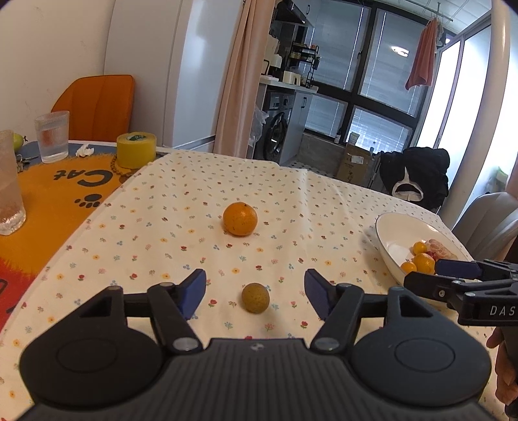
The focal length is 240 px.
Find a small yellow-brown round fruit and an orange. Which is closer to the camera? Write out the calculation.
Small yellow-brown round fruit: pixel (254, 296), depth ≈ 20.1 cm
Orange: pixel (240, 217), depth ≈ 28.2 cm
Comparison: 20.1 < 28.2
Closer to the camera: small yellow-brown round fruit
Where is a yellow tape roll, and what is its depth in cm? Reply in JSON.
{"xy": [135, 146], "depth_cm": 37.9}
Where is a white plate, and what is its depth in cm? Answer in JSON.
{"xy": [398, 231], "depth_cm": 34.8}
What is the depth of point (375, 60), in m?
2.04
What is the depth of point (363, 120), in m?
2.45
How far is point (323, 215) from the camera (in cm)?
38.1
